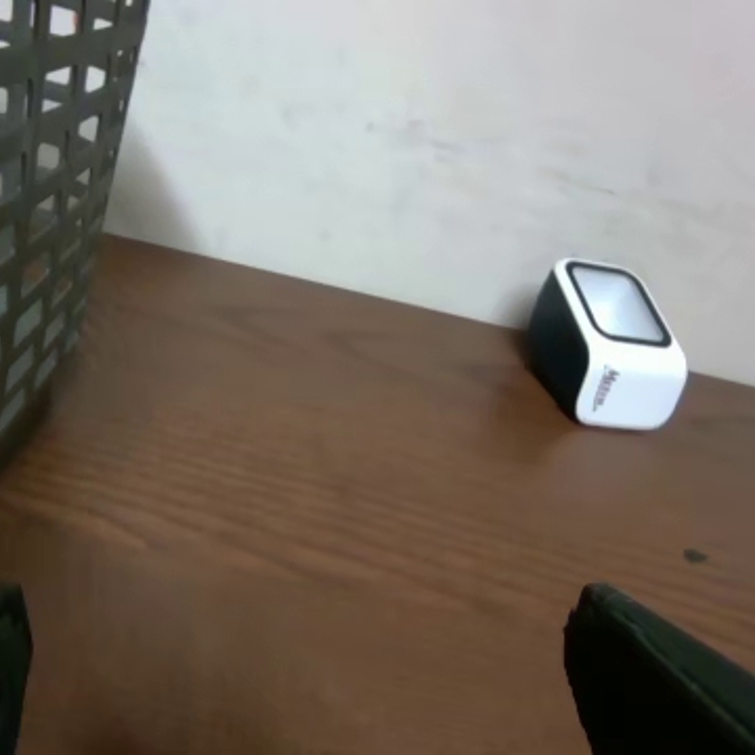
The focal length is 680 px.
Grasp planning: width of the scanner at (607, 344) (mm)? 124
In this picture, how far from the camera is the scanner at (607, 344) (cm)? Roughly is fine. 49
